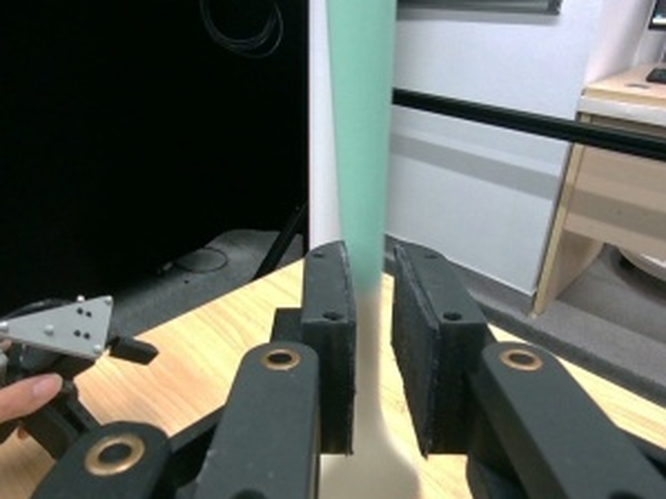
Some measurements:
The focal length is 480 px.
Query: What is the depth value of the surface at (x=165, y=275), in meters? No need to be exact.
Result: Approximately 1.75 meters.
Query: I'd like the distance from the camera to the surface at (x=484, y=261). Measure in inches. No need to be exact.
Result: It's roughly 66 inches from the lens.
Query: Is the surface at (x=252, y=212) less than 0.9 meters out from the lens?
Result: Nope
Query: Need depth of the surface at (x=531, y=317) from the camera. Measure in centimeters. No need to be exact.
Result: That's 158 centimeters.
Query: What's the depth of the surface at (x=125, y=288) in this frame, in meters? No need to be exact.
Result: Somewhere near 1.64 meters.
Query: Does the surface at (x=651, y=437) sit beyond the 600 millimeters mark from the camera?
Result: Nope
